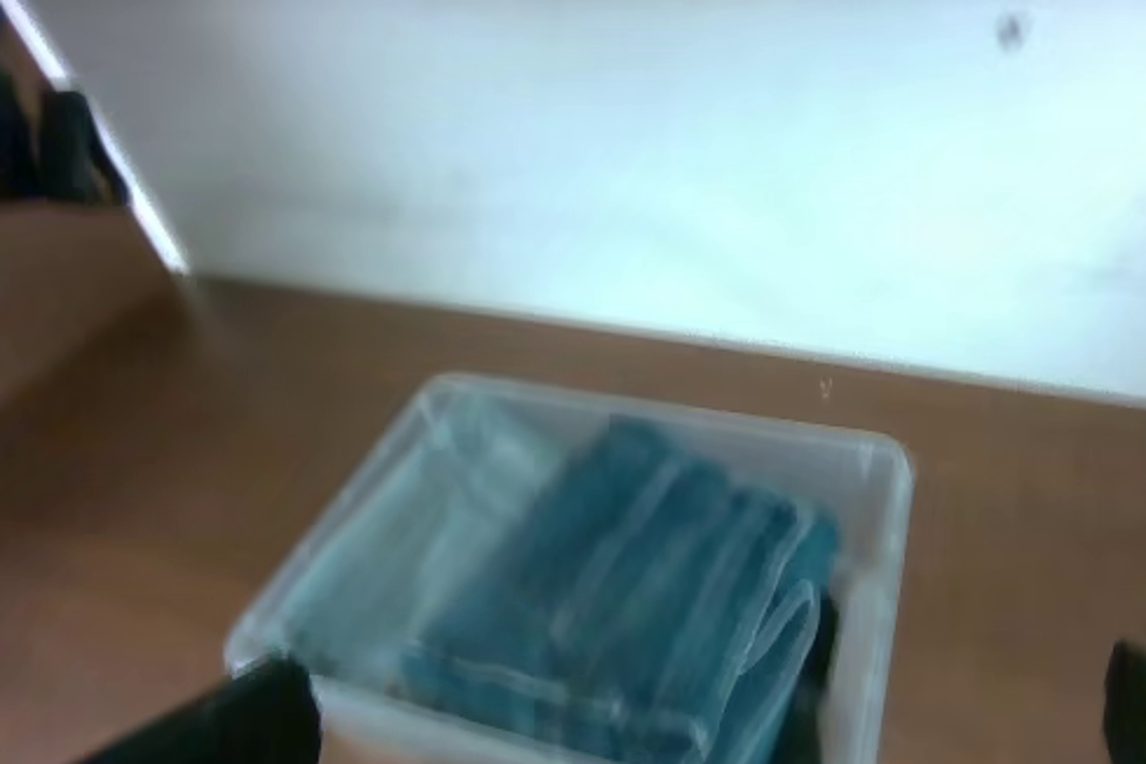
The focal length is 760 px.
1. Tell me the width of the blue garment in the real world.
The width across the blue garment works out to 0.212 m.
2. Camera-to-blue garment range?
Seen from the camera, the blue garment lies at a depth of 0.468 m.
